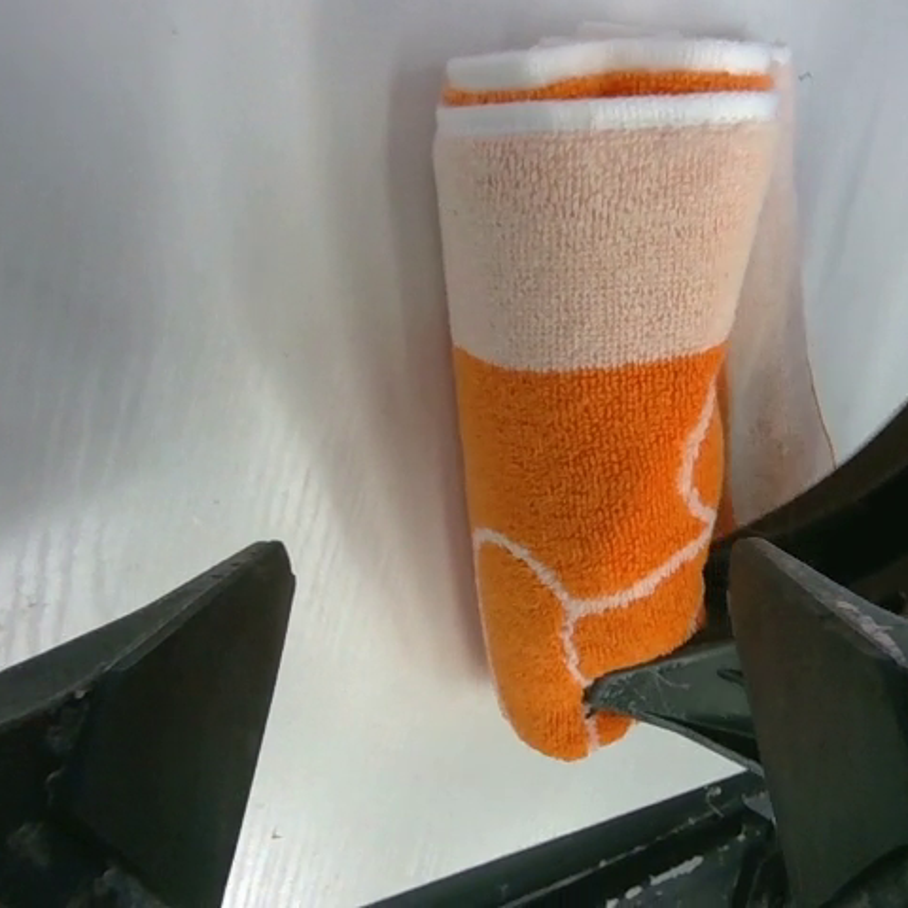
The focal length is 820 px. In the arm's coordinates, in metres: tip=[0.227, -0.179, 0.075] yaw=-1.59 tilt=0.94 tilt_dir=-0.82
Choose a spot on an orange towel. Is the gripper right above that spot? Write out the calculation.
Orange towel: at (608, 137)
Spot straight below the gripper: (308, 477)
Gap right in the image: about 0.031 m
Gap up in the image: about 0.074 m
Image right, in the arm's axes = (cos(yaw), sin(yaw)) = (cos(-1.59), sin(-1.59)) = (-0.019, -1.000)
Image up, in the arm's axes = (-sin(yaw), cos(yaw)) = (1.000, -0.019)
Move = gap right * image right + gap up * image up = 0.031 * (-0.019, -1.000) + 0.074 * (1.000, -0.019) = (0.073, -0.032) m
New position = tip + move = (0.227, -0.179) + (0.073, -0.032) = (0.300, -0.211) m
Distance to move = sqrt(0.073^2 + (-0.032)^2) = 0.080 m
Lined up (within 0.02 m)? 0.080 >= 0.02, so no
